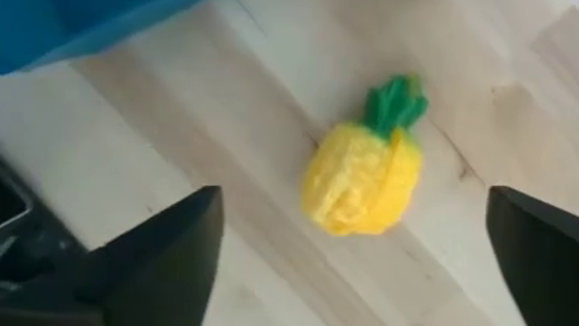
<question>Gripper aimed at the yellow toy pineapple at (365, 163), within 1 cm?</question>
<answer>No.</answer>
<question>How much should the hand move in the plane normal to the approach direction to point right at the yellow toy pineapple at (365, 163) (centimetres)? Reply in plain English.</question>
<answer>To line the gripper up with the yellow toy pineapple at (365, 163) in its own frame, it should move 0.7 cm to the right and 2.9 cm down.</answer>
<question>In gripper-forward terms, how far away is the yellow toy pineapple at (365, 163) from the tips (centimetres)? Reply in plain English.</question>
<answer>Only counting the approach direction, the yellow toy pineapple at (365, 163) is forward of the fingertip plane by 8.7 cm.</answer>
